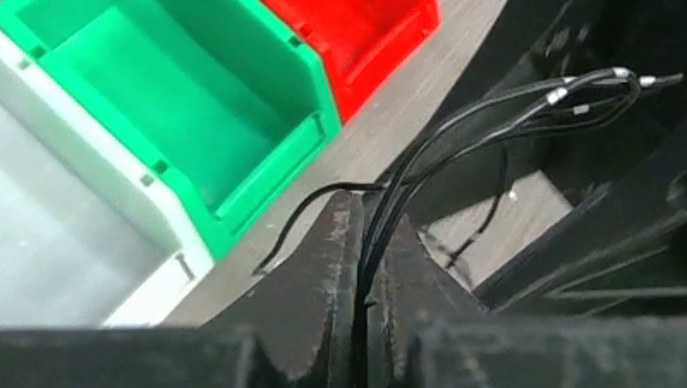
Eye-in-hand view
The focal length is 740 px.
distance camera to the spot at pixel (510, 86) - 8 in
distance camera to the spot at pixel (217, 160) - 19 in
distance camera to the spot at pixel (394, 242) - 4 in
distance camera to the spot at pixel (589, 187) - 9 in
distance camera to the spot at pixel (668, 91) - 7 in
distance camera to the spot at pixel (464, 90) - 8 in
